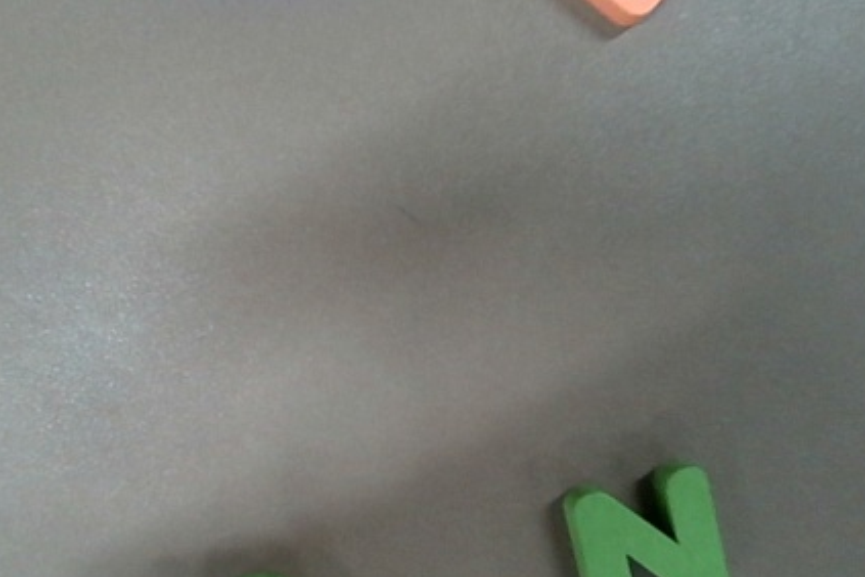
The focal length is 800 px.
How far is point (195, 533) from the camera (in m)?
0.178
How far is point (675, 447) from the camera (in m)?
0.175
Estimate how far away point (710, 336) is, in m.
0.172
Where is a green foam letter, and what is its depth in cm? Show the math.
Pixel: (610, 537)
Opposite edges: (576, 565), (717, 528)
Span in pixels = sqrt((717 - 576)^2 + (565 - 528)^2) = 146 px
True span: about 3.1 cm
Distance = focal length * true span / span in pixels = 800 * 3.1 / 146 = 17.0 cm
